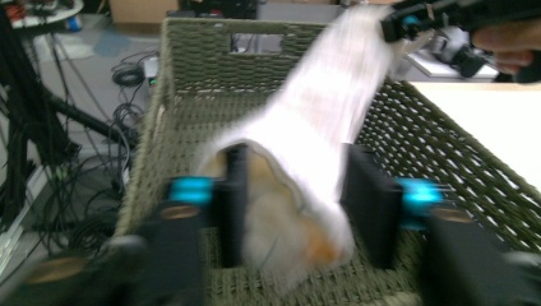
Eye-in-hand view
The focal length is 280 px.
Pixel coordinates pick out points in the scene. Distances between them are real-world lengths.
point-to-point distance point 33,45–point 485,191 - 261 cm
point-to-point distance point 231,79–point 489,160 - 34 cm
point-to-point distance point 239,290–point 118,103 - 161 cm
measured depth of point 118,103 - 155 cm
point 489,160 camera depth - 21 cm
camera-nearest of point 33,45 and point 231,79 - point 231,79
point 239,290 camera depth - 22 cm
